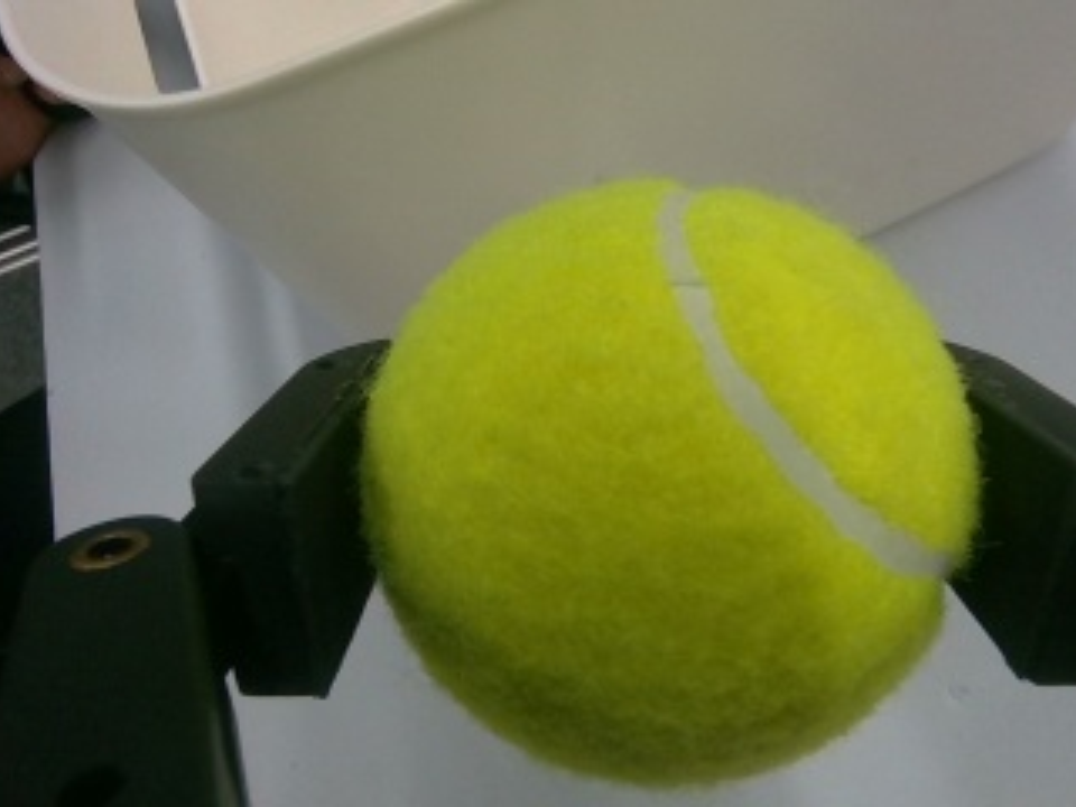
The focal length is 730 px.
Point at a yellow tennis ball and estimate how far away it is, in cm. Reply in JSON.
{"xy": [670, 448], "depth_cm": 6.5}
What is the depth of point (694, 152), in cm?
15.3
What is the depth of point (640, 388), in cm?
6.6
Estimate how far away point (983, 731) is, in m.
0.184
